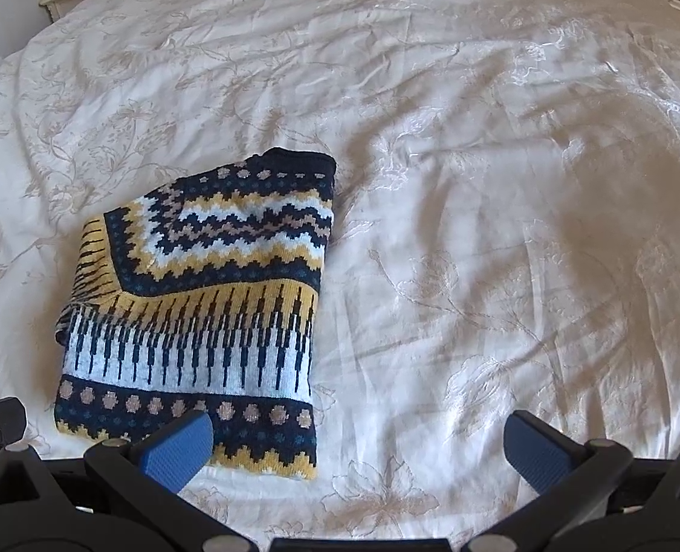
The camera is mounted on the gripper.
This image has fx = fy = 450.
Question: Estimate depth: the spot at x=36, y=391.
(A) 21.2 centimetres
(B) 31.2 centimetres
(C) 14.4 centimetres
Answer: B

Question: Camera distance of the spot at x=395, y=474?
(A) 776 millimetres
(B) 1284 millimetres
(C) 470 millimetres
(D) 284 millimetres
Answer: D

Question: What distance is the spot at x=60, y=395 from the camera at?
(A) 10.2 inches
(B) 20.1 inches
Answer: A

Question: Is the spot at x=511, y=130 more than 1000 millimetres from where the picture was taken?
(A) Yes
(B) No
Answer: B

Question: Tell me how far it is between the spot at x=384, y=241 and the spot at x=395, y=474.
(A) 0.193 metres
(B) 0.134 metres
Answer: A

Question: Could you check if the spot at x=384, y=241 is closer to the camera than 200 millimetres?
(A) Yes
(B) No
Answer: B

